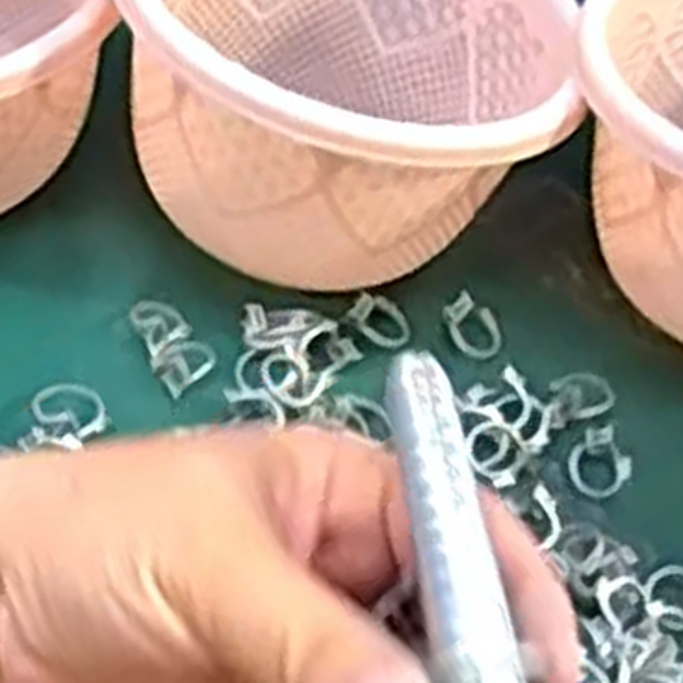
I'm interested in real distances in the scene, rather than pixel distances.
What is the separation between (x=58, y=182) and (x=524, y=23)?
0.17 meters

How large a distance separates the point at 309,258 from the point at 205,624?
0.20 metres

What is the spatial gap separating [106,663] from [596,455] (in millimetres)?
210

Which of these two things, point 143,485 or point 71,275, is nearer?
point 143,485

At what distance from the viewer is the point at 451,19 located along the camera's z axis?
50.5 centimetres

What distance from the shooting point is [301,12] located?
51.8 cm

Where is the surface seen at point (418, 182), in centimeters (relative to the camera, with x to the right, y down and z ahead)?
(2.2, -4.6, 41.9)

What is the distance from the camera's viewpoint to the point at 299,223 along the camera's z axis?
43.0cm

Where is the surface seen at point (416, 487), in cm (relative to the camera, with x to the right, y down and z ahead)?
(1.4, 2.7, 27.1)

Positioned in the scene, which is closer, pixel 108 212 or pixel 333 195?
pixel 333 195

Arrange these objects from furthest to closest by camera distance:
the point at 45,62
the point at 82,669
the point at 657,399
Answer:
1. the point at 657,399
2. the point at 45,62
3. the point at 82,669

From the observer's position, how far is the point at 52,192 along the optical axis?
1.602 ft

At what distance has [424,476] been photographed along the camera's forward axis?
0.27 meters

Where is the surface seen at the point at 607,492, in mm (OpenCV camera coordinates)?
(79, 45, 437)

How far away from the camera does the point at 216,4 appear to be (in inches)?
19.75

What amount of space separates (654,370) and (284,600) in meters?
0.24

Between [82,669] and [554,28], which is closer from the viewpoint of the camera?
[82,669]

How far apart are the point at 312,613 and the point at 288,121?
0.17 metres

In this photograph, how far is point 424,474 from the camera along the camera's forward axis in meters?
0.27

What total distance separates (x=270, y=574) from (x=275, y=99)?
0.558ft

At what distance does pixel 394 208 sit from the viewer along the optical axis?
1.398 feet

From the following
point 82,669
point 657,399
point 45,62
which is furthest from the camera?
point 657,399

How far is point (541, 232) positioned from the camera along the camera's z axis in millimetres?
515
